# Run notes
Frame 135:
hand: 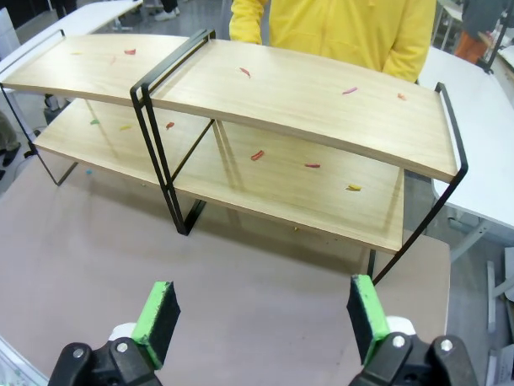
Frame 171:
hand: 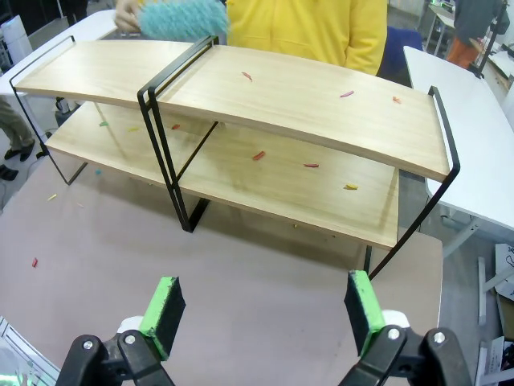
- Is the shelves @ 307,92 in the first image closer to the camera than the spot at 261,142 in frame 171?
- yes
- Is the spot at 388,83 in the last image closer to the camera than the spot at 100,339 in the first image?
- yes
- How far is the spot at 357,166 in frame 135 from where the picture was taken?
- 0.550 meters
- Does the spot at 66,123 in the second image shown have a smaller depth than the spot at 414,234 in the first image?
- no
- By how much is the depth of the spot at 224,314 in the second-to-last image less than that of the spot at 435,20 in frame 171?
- 1.952 meters
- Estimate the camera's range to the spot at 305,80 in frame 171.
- 0.403 meters
